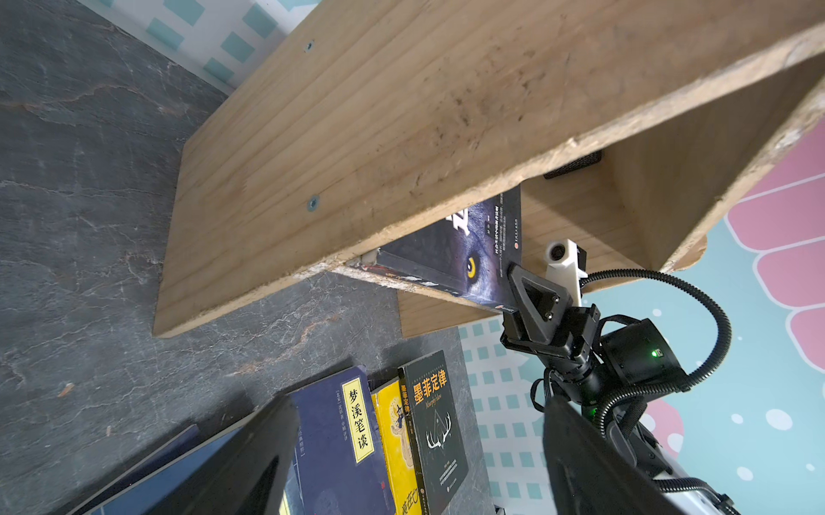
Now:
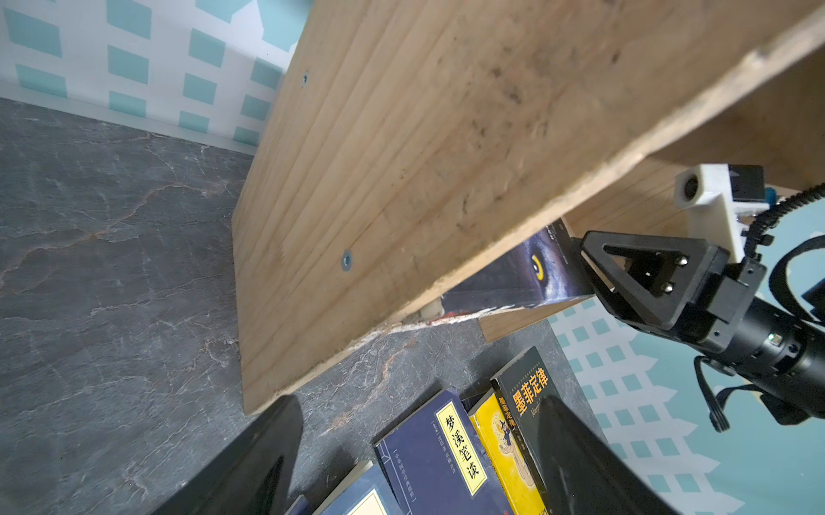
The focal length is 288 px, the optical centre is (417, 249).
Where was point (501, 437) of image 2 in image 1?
[395, 420]
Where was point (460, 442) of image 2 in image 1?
[358, 414]
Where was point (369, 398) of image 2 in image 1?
[282, 355]
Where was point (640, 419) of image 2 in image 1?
[511, 433]
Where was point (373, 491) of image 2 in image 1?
hidden
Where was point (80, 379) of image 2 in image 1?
out of view
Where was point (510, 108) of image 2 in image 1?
[461, 127]
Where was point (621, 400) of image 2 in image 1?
[501, 416]
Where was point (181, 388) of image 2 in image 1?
[89, 291]
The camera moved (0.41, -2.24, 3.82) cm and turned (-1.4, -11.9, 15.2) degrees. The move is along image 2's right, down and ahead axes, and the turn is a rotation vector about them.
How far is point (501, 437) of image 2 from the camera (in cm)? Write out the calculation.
Match in image 1: (395, 420)
Lens distortion: small, but non-square pixels can throw off triangulation
Depth by eye ≈ 39.8 cm
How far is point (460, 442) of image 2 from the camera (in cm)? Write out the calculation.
Match in image 1: (358, 414)
Lens distortion: small, but non-square pixels can throw off triangulation
Depth by eye ≈ 36.2 cm
